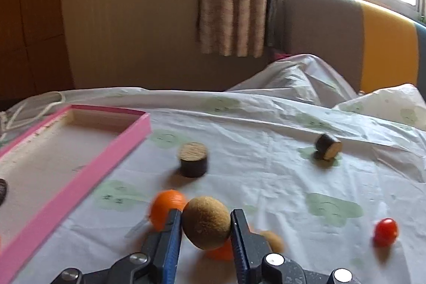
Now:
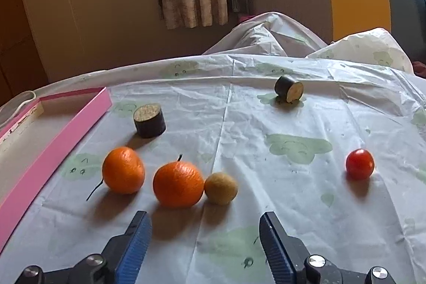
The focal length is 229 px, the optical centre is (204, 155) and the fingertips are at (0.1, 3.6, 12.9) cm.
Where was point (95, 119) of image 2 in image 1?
[132, 145]
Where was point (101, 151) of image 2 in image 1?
[137, 181]
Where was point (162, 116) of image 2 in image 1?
[207, 157]
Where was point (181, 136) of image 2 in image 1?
[224, 182]
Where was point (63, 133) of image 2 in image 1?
[102, 155]
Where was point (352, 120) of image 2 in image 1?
[381, 185]
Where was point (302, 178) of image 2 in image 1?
[335, 241]
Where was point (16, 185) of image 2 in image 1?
[46, 205]
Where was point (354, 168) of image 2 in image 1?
[380, 237]
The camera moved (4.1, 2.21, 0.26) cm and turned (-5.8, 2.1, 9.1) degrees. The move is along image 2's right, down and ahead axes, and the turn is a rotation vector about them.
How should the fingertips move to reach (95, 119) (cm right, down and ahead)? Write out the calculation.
Match in image 1: (132, 145)
Lens distortion: too large to triangulate
Estimated depth: about 28.4 cm
Right of the camera: about -14.9 cm
Down from the camera: about -4.9 cm
From the fingertips = (right, down, depth) - fingertips = (-14.9, -4.9, 28.4) - (0.1, 3.6, 12.9) = (-15.0, -8.5, 15.5) cm
Between the fingers? no
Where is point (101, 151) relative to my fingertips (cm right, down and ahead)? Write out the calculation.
Match in image 1: (137, 181)
Lens distortion: too large to triangulate
Estimated depth: about 24.8 cm
Right of the camera: about -12.1 cm
Down from the camera: about -0.5 cm
From the fingertips = (right, down, depth) - fingertips = (-12.1, -0.5, 24.8) - (0.1, 3.6, 12.9) = (-12.2, -4.1, 11.9) cm
Between the fingers? no
